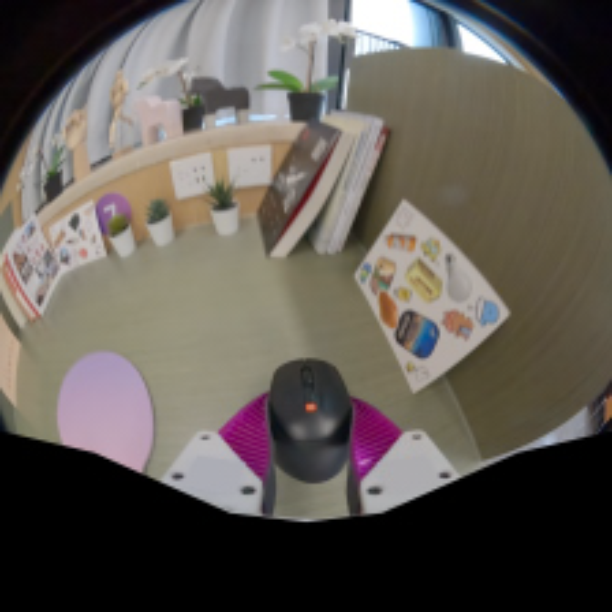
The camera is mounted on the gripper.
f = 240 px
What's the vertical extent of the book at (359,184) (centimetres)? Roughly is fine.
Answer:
about 24 cm
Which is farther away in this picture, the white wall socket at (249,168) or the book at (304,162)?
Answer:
the white wall socket
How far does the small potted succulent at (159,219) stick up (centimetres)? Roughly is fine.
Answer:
about 9 cm
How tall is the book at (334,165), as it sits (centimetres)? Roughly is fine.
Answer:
about 21 cm
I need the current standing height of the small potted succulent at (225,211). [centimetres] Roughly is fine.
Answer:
about 10 cm
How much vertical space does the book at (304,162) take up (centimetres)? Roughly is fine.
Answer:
about 21 cm
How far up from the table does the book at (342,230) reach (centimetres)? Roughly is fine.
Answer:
about 22 cm
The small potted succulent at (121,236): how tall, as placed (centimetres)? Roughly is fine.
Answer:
about 9 cm
